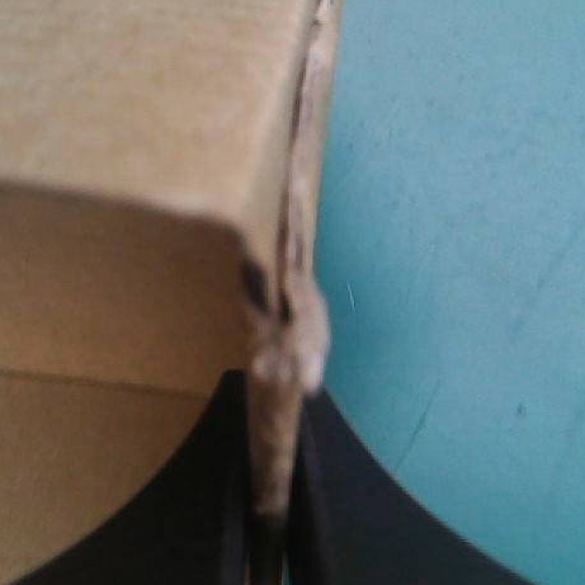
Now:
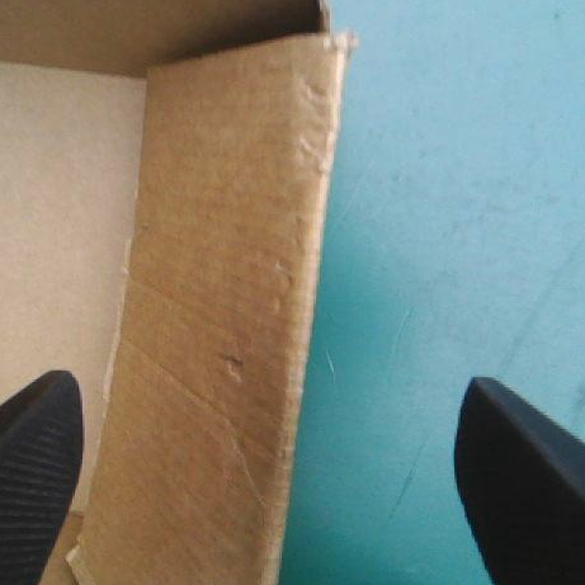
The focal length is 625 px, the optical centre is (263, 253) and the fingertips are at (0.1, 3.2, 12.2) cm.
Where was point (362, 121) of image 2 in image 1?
[400, 37]
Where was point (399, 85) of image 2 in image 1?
[441, 2]
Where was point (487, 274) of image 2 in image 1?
[516, 210]
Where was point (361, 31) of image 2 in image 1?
out of view
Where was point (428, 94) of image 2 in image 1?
[470, 14]
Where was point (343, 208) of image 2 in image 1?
[374, 132]
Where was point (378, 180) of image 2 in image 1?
[413, 104]
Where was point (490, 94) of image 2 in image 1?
[534, 17]
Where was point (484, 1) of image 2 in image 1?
out of view
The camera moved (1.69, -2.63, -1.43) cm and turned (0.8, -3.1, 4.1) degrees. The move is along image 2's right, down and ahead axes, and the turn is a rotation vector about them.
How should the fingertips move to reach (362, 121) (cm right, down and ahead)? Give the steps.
Same point in image 1: (400, 37)
Lens distortion: small
With the camera's turn undone = (400, 37) rotated by (-0.8, 3.1, -4.1) degrees = (419, 34)
Parallax in y = 34 - 121 = -87 px
Pixels from centre = 34 - 253 = -219 px
Depth = (focal length * move down - pixels from centre * move ahead) / parallax = (625 * (-2.63) - (-219) * (-1.43)) / (-87) = (-1643.75 - 313.17) / (-87) = -1956.92 / (-87) = 22.5 cm
Right of the camera = (x - centre x) * depth / focal length = (362 - 263) * 22.5 / 625 = 3.6 cm
Down from the camera = (y - centre y) * depth / focal length = (121 - 253) * 22.5 / 625 = -4.8 cm
Offset = (right, down, depth) - fingertips = (3.6, -4.8, 22.5) - (0.1, 3.2, 12.2) = (3.5, -8.0, 10.3) cm
Between the fingers? no
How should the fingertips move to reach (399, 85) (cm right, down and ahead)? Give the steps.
Same point in image 1: (441, 2)
Lens distortion: small
With the camera's turn undone = (441, 2) rotated by (-0.8, 3.1, -4.1) degrees = (459, -5)
Parallax in y = -5 - 85 = -90 px
Pixels from centre = -5 - 253 = -258 px
Depth = (focal length * move down - pixels from centre * move ahead) / parallax = (625 * (-2.63) - (-258) * (-1.43)) / (-90) = (-1643.75 - 368.94) / (-90) = -2012.69 / (-90) = 22.4 cm
Right of the camera = (x - centre x) * depth / focal length = (399 - 263) * 22.4 / 625 = 4.9 cm
Down from the camera = (y - centre y) * depth / focal length = (85 - 253) * 22.4 / 625 = -6.0 cm
Offset = (right, down, depth) - fingertips = (4.9, -6.0, 22.4) - (0.1, 3.2, 12.2) = (4.8, -9.2, 10.2) cm
Between the fingers? no
